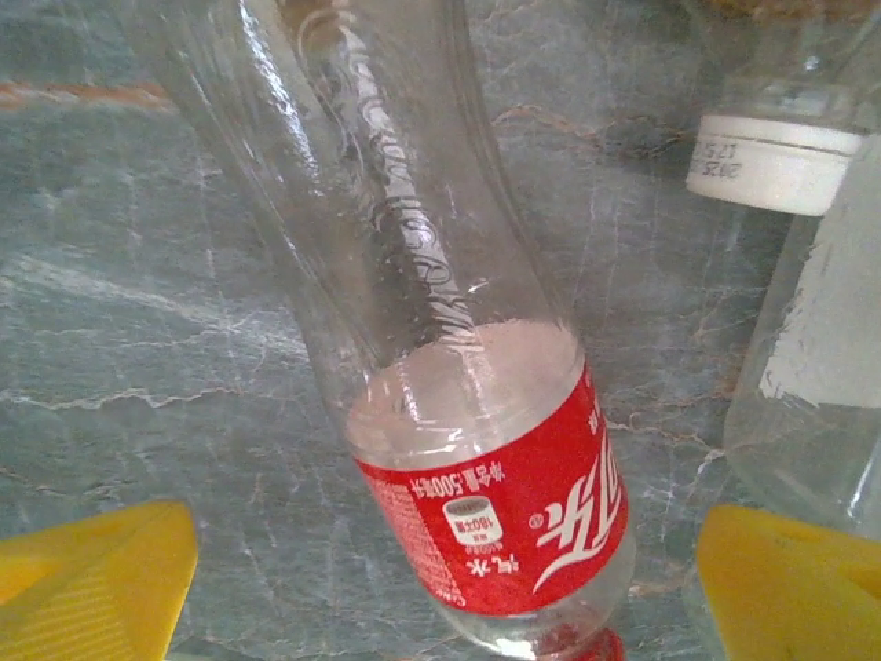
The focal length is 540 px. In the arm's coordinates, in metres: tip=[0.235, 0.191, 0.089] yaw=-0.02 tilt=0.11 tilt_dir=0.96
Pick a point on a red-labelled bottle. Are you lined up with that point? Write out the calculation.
Red-labelled bottle: pixel (483, 455)
Spot straight below the gripper: (443, 476)
Gap right in the image ≈ 0.008 m
Gap up in the image ≈ 0.005 m
Image right, in the arm's axes = (cos(yaw), sin(yaw)) = (cos(-0.02), sin(-0.02)) = (1.000, -0.020)
Image up, in the arm's axes = (-sin(yaw), cos(yaw)) = (0.020, 1.000)
Move = gap right · image right + gap up · image up = 0.008 · (1.000, -0.020) + 0.005 · (0.020, 1.000) = (0.008, 0.005) m
Goal = tip + move = (0.235, 0.191) + (0.008, 0.005) = (0.243, 0.196) m
Distance to move = √(0.008² + 0.005²) = 0.009 m
Lined up (within 0.02 m)? 0.009 < 0.02, so yes
